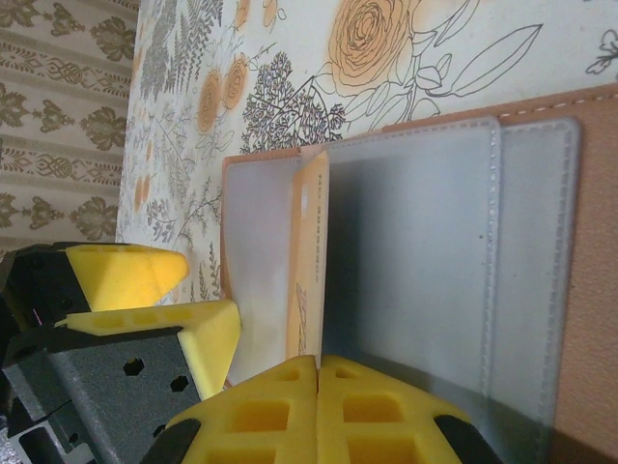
Input: Would you say the spot at pixel [99, 420] or the spot at pixel [521, 211] is farther from the camera? Answer in a sentence.
Output: The spot at pixel [99, 420] lies farther out.
Input: Okay, the spot at pixel [544, 79] versus the spot at pixel [116, 446]: which one's closer to the camera? Answer in a sentence.
Output: The spot at pixel [544, 79] sits closer.
Input: Give me the depth of the spot at pixel [215, 244]. Answer in inches. Tell me briefly.
Output: Roughly 8.1in from the viewpoint.
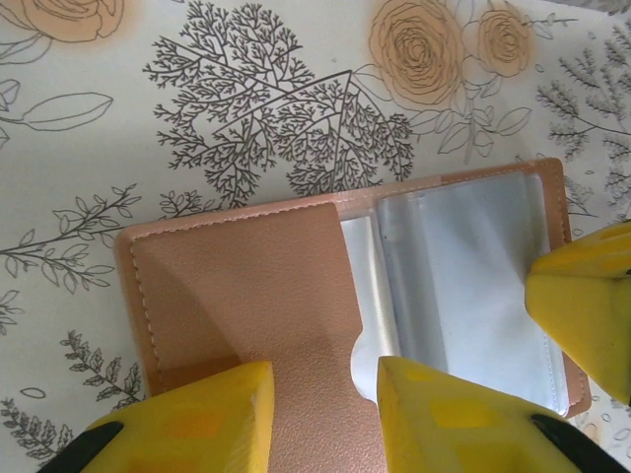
Input: Would you say the spot at pixel [0, 152] or the spot at pixel [459, 283] is farther from the camera? Answer in a sentence.
Output: The spot at pixel [459, 283] lies farther out.
Input: Okay, the spot at pixel [583, 185] versus the spot at pixel [290, 140]: which one's closer to the camera? Answer in a sentence.
Output: The spot at pixel [290, 140] sits closer.
Input: Give me the depth of the spot at pixel [211, 316]. Answer in inches. Tell me briefly.
Output: Roughly 3.8in from the viewpoint.
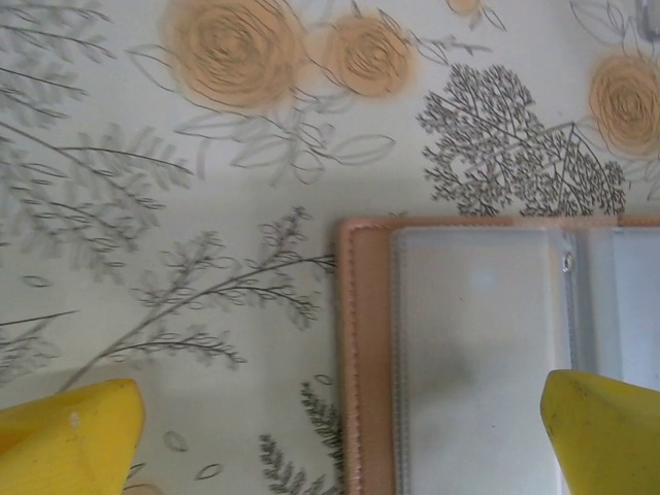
Input: Would you say the spot at pixel [507, 177] or the spot at pixel [116, 216] is farther from the camera? Answer in a sentence.
Output: The spot at pixel [507, 177] lies farther out.
Input: Okay, the spot at pixel [130, 429] versus the spot at pixel [491, 168]: which one's closer to the camera? Answer in a sentence.
Output: The spot at pixel [130, 429] sits closer.
Input: Give me the depth of the spot at pixel [335, 250]. Answer in inches. Tell me briefly.
Output: Roughly 4.8in from the viewpoint.
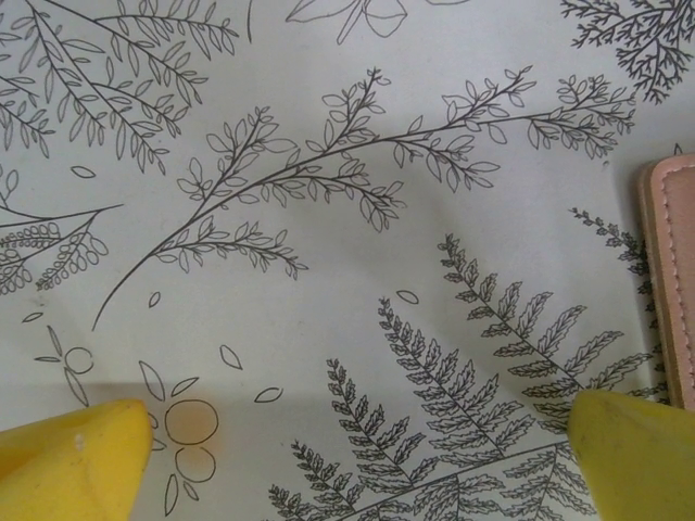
Input: Give me the depth of the spot at pixel [261, 373]. Answer in inches. Tell me briefly.
Output: Roughly 3.8in from the viewpoint.
